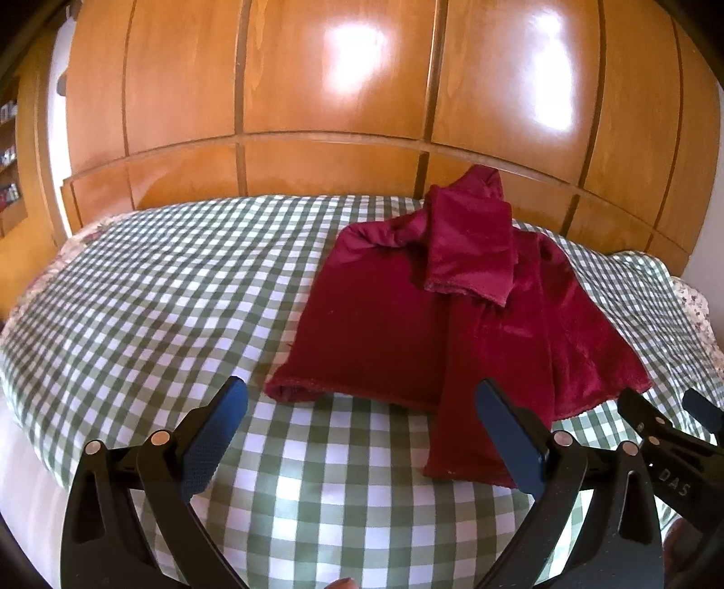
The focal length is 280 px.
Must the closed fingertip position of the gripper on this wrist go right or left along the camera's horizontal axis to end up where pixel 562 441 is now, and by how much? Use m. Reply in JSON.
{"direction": "right", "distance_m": 0.058}

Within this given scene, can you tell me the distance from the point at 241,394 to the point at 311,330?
13.9cm

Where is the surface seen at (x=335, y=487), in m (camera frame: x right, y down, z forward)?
(-0.016, 0.114, 0.145)

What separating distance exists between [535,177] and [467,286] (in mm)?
434

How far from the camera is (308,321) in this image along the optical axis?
9.58 inches

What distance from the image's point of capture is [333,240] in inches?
15.93

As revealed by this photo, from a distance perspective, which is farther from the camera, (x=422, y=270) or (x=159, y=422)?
(x=422, y=270)

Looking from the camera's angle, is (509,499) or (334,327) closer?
(509,499)

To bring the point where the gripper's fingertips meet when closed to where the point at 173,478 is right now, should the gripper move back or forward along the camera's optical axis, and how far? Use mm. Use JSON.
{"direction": "back", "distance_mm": 84}

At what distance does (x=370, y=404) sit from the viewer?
0.651 ft

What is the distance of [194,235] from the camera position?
41.2 centimetres

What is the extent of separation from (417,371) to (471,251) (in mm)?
154

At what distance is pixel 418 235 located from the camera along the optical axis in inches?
12.51

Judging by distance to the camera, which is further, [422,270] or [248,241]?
[248,241]

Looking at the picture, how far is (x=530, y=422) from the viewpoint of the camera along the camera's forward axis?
6.9 centimetres

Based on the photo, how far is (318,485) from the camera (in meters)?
0.145

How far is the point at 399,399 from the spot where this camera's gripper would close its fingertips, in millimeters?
72

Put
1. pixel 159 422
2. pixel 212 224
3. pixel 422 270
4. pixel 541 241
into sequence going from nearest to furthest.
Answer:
pixel 159 422 → pixel 422 270 → pixel 541 241 → pixel 212 224

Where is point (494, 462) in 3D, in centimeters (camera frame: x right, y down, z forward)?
(8.0, 9.5, 13.2)

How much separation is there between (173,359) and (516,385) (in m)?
0.292

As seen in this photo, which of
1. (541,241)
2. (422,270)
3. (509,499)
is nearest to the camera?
(509,499)

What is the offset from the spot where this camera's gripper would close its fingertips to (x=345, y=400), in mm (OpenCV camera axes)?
(-11, 38, 69)

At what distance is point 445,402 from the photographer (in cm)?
16.9

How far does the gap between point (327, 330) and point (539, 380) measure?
0.592ft

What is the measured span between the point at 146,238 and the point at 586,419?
68.6 cm

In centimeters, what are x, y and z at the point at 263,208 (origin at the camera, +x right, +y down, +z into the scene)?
(-18.5, -17.9, 48.7)

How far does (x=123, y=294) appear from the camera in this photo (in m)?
0.274
